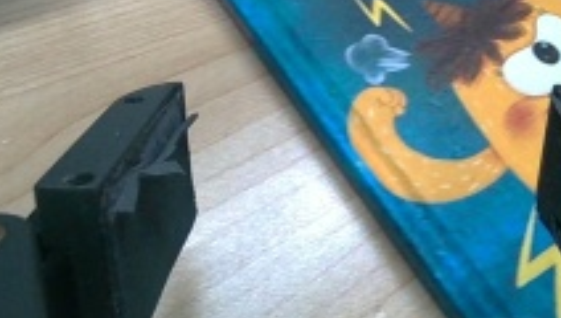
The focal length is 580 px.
The orange monster @ [525, 64] is at a depth of 6 in.
Point [194, 75] has a depth from the camera of 6 in.
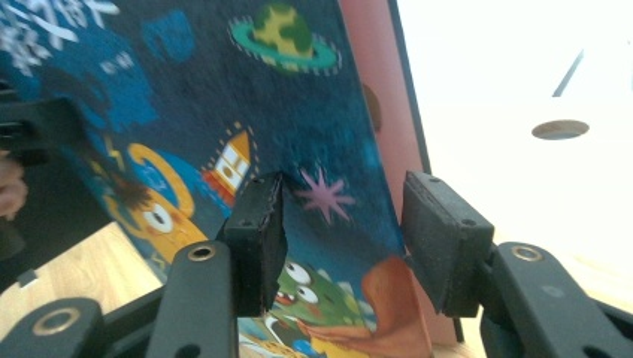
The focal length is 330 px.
Point [438, 167] is at a depth of 14 in.
Point [509, 137] has a depth from the camera of 14 in.
